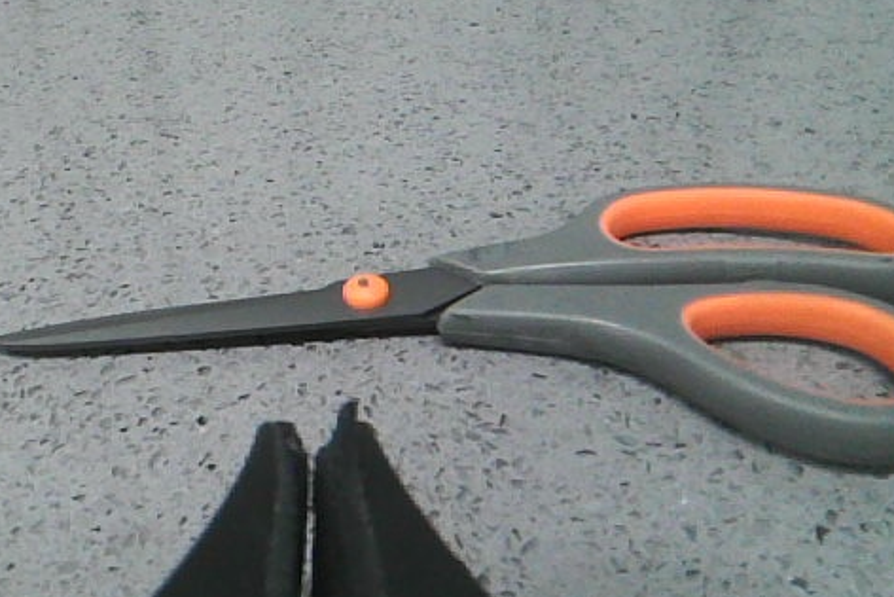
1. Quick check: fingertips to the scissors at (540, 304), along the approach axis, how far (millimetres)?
78 millimetres
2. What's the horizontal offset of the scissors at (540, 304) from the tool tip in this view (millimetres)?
right 49 millimetres
